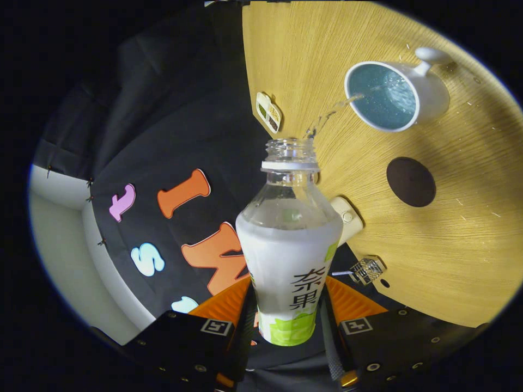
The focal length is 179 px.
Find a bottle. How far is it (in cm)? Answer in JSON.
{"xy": [288, 245], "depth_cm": 7.9}
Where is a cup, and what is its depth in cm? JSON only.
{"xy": [390, 95], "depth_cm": 17.4}
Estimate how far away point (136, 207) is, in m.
0.746
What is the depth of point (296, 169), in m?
0.089
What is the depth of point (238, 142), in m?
0.806
